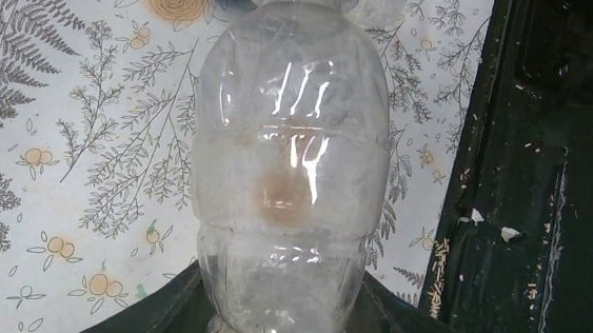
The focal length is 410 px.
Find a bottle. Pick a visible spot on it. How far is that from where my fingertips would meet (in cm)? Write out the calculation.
Where the fingertips would meet: at (279, 269), depth: about 14.9 cm
Bottle: at (293, 120), depth: about 9.6 cm
Forward = object depth - fingertip depth = 9.6 - 14.9 = -5.3 cm
Right of the fingertips: about 0.4 cm
Down from the fingertips: about -4.1 cm
Distance = sqrt(forward^2 + right^2 + down^2) = sqrt((-5.3)^2 + 0.4^2 + (-4.1)^2) = 6.7 cm
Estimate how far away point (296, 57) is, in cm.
10.1
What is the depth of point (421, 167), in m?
0.298
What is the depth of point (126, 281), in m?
0.253
